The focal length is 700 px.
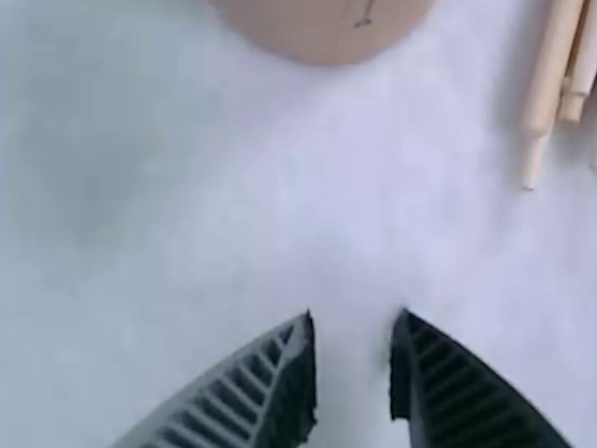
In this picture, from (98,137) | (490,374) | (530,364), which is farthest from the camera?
(98,137)

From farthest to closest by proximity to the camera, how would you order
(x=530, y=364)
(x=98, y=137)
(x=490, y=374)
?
(x=98, y=137), (x=530, y=364), (x=490, y=374)

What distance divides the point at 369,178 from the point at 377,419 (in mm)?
51

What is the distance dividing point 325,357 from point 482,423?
0.175 ft

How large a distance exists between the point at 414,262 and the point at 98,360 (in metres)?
0.074

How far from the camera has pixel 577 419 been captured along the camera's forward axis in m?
0.136

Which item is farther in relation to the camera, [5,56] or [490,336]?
[5,56]

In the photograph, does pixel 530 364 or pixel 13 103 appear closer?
pixel 530 364

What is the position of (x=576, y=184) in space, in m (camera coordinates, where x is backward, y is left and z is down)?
(-0.141, -0.057, -0.008)

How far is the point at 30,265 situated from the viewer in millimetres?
169

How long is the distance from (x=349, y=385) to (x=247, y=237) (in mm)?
39

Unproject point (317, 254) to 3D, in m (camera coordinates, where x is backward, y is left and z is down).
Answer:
(-0.153, -0.004, 0.007)

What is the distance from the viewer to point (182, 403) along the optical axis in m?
0.107

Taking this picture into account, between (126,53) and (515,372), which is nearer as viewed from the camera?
(515,372)

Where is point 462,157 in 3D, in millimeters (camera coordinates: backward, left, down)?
(-147, -35, -14)

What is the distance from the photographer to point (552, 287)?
14.0cm

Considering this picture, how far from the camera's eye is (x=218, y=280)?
0.157m

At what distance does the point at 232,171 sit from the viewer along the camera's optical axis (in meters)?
0.160

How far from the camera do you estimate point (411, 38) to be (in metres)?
0.154

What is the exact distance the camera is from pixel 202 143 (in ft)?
0.534

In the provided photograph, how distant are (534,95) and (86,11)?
109mm

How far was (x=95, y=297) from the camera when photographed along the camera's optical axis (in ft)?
0.539

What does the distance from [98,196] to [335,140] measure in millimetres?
57
